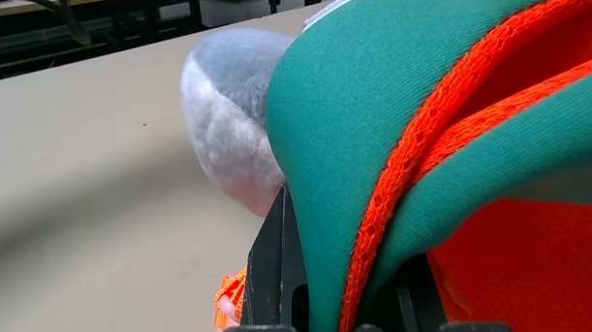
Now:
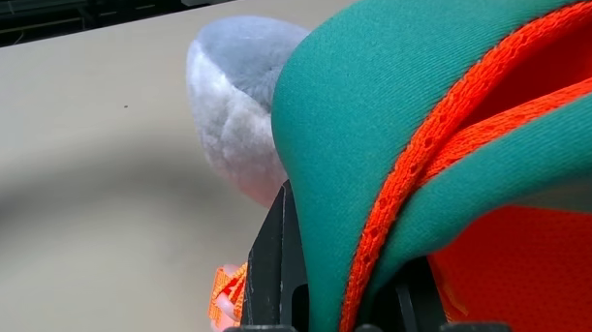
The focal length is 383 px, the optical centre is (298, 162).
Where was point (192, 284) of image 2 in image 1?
[202, 293]
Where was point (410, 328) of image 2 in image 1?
on the gripper
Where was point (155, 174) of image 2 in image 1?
[169, 188]
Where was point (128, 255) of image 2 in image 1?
[141, 265]
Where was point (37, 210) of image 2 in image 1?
[58, 223]
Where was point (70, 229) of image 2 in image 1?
[88, 241]
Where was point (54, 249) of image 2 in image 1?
[73, 260]
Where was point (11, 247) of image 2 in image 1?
[33, 258]
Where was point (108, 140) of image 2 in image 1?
[126, 156]
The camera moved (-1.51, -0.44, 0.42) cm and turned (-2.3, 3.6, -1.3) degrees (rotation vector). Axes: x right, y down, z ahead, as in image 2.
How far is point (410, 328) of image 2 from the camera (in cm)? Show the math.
Same point in image 1: it moves with the camera, so can't triangulate
Depth by eye ≈ 6.9 cm
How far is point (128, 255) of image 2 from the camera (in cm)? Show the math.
Same point in image 1: (141, 265)
Lens distortion: small
Without the rotation = (141, 265) rotated by (2.3, -3.6, 1.3) degrees = (112, 247)
Shift in x = 112 − 128 = -16 px
Pixels from centre = 112 − 298 = -186 px
Depth = (focal length × move right − pixels from centre × move ahead) ÷ shift = (383 × (-1.51) − (-186) × 0.42) ÷ (-16) = (-578.33 − (-78.12)) ÷ (-16) = -500.21 ÷ (-16) = 31.3 cm
